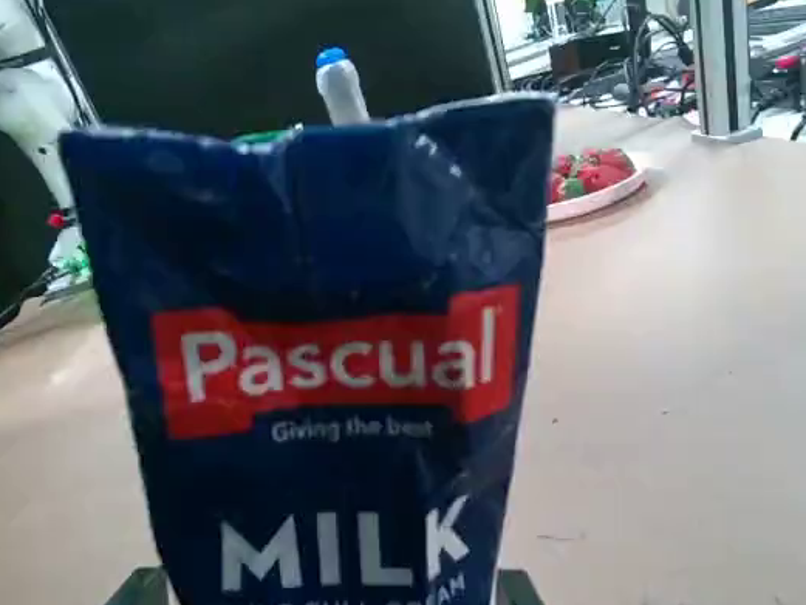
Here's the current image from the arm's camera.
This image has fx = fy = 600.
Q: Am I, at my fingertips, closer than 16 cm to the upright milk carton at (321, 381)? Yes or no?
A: yes
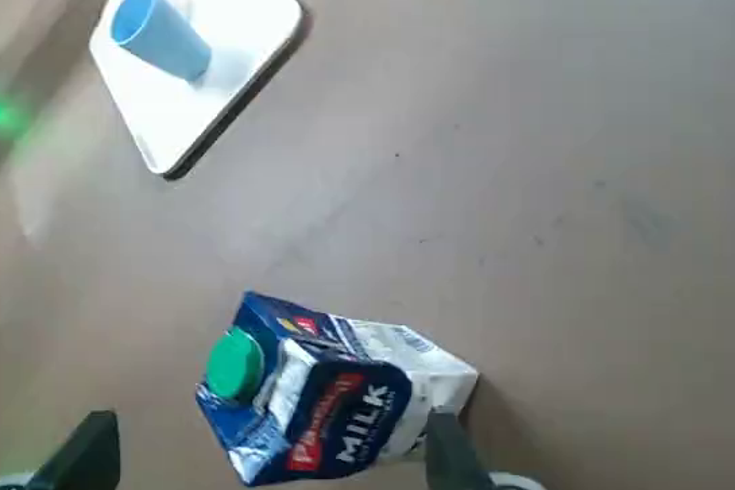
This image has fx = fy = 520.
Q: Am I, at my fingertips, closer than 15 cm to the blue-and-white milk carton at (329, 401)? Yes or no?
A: yes
